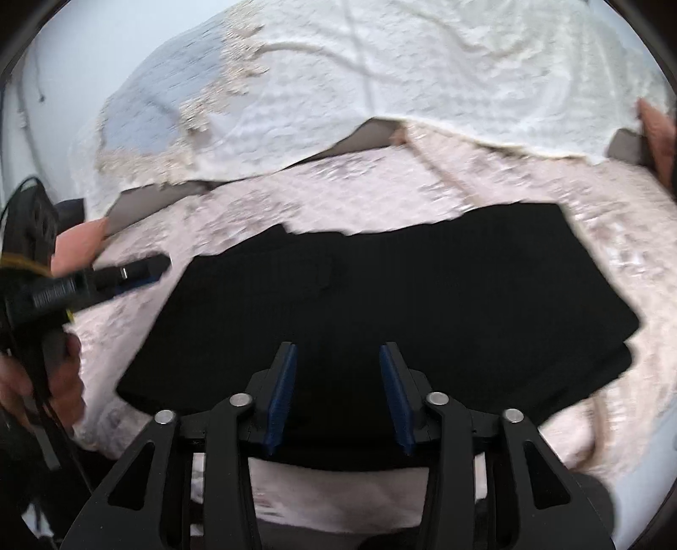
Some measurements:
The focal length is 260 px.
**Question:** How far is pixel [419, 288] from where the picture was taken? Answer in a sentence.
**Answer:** It's roughly 6.9 inches from the lens.

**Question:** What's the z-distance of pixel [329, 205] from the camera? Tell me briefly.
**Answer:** 13.5 inches from the camera.

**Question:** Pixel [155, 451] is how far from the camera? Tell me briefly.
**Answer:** About 1.9 inches.

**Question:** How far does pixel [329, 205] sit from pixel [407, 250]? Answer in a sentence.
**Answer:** The distance is about 6.6 inches.

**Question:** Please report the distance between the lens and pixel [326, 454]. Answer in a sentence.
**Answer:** The depth is 4.9 inches.

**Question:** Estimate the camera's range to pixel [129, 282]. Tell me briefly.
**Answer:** Close to 5.6 inches.

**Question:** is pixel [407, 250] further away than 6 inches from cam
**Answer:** Yep

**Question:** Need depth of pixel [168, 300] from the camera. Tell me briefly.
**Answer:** 9.9 inches or so.

